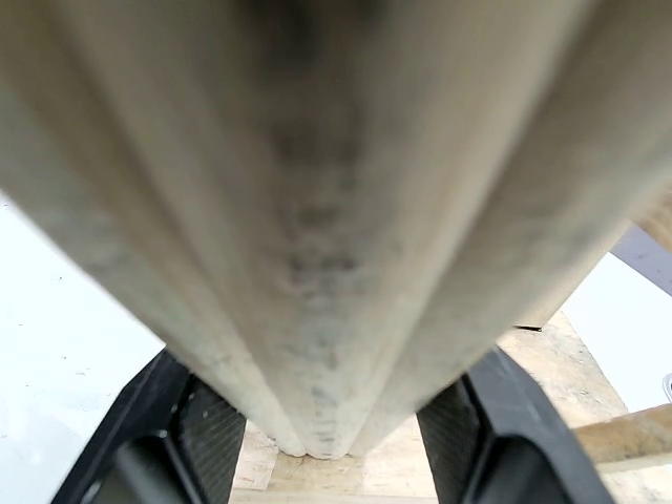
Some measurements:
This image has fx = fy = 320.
Question: Which is closer to where the photo was taken from, the spot at pixel [654, 61] or the spot at pixel [155, 368]?
Answer: spot at pixel [654, 61]

Question: Which is closer to where the photo was taken from, the spot at pixel [443, 480] or the spot at pixel [442, 276]?
Answer: spot at pixel [442, 276]

Question: In this picture, how far from the camera is the spot at pixel [412, 286] in mm?
Answer: 43

Question: Is the spot at pixel [505, 278] at less than 80 mm from the camera?
Answer: yep

Question: is the camera less than 50 mm away from the spot at pixel [129, 230]
Answer: yep

